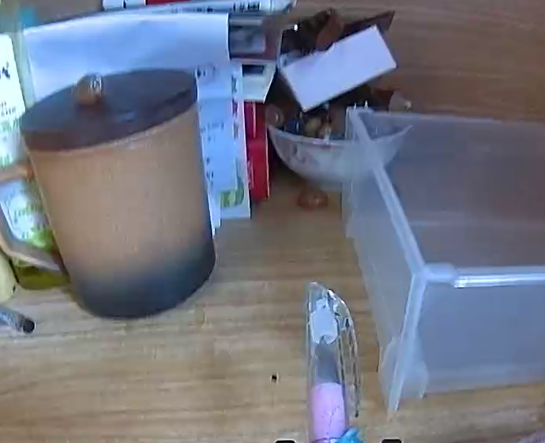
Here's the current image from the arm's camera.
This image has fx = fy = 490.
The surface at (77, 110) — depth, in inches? I'd say 8.2 in.
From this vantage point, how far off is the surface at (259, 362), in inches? The camera is 8.9 in from the surface at (259, 362).
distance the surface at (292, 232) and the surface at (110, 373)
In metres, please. Somewhere around 0.148 m.
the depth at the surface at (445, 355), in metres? I'd estimate 0.184 m.
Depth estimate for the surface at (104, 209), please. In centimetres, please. 21.6 cm from the camera.
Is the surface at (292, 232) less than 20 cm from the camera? No
